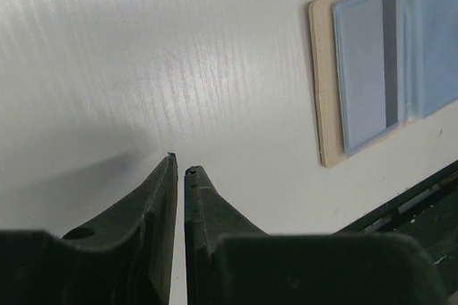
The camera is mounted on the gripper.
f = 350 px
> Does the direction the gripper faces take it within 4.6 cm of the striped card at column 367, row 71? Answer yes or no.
No
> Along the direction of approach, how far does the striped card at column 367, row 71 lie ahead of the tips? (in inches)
Something like 3.2 in.
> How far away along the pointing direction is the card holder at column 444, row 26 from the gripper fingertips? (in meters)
It's 0.124 m.
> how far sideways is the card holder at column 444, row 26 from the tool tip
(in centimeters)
Something like 17.6 cm to the right.
